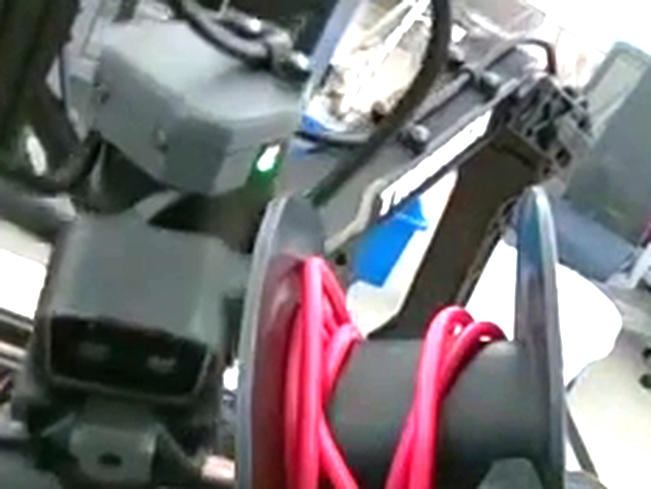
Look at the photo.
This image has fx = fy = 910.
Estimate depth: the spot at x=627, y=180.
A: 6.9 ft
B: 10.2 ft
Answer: B
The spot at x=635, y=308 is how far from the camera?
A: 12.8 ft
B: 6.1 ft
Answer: A
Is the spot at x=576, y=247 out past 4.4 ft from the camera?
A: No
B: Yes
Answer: B
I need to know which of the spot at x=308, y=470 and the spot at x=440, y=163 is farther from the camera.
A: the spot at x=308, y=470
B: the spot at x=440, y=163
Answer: B
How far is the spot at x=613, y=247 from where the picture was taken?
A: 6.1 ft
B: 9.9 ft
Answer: B
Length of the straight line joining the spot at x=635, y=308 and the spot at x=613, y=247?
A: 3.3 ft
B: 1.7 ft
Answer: A
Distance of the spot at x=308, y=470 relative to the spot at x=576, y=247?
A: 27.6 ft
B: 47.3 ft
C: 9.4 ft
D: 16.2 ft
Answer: C
